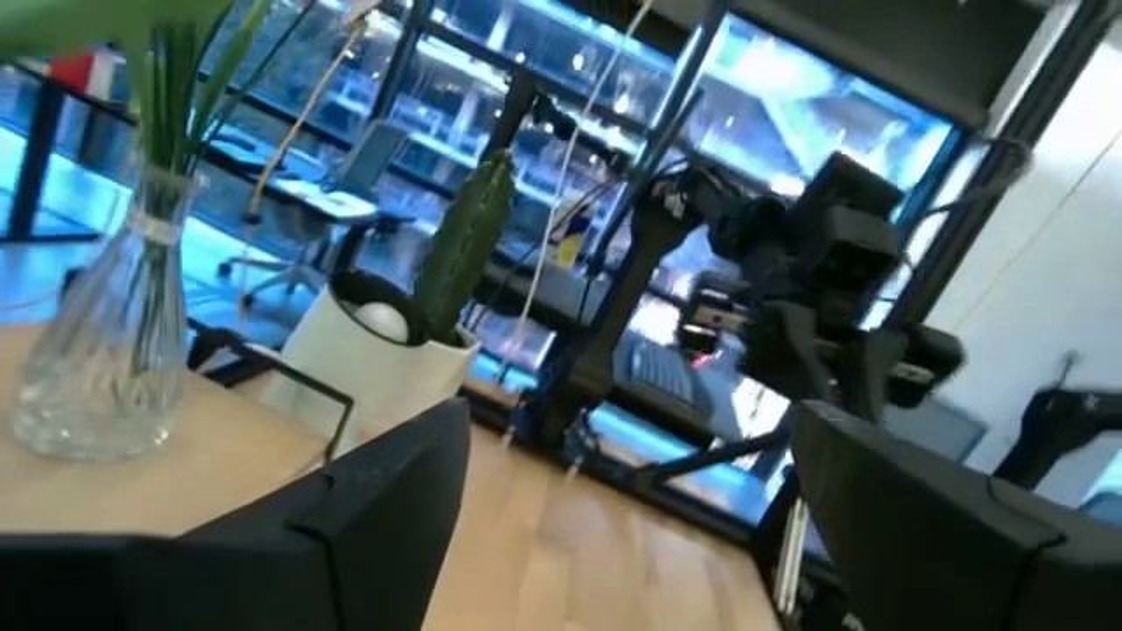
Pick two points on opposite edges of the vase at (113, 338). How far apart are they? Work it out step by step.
Physical size ≈ 14.7 cm
Endpoints: (83, 460), (156, 169)
Apparent size = sqrt((156 - 83)^2 + (460 - 169)^2) = 300 px
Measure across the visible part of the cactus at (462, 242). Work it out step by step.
Physical size ≈ 6.8 cm
Endpoints: (436, 232), (490, 253)
Apparent size = sqrt((490 - 436)^2 + (253 - 232)^2) = 58 px
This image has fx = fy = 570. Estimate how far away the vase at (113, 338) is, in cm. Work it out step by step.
Depth = focal length * physical size / apparent size = 570 * 14.7 / 300 = 27.9 cm
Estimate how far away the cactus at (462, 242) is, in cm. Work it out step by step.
Depth = focal length * physical size / apparent size = 570 * 6.8 / 58 = 66.8 cm
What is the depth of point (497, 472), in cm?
75.3
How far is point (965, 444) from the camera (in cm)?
281.6
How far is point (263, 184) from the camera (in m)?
1.996
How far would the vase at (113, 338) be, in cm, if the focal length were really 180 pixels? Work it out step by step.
Depth = focal length * physical size / apparent size = 180 * 14.7 / 300 = 8.8 cm
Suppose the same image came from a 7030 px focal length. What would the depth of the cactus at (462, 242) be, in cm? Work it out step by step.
Depth = focal length * physical size / apparent size = 7030 * 6.8 / 58 = 824.2 cm
